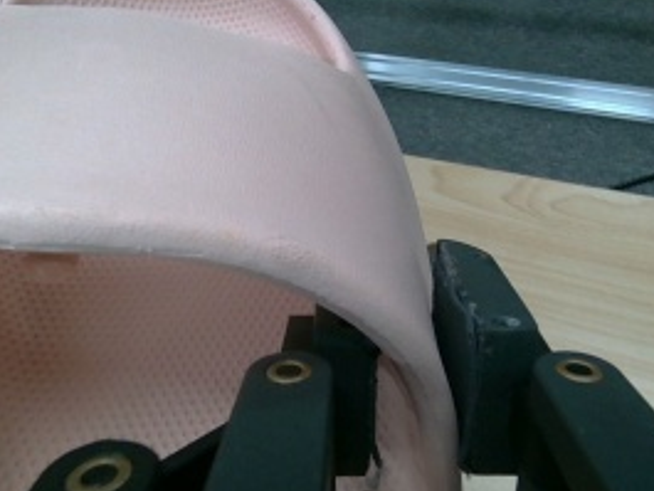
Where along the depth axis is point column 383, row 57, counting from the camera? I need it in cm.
~131.5 cm
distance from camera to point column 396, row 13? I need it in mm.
~1379 mm
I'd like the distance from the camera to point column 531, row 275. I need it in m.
~0.317 m
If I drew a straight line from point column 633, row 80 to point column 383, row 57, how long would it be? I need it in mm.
~566 mm
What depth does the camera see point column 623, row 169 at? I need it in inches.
~41.1 in
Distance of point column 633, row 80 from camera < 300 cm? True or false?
True
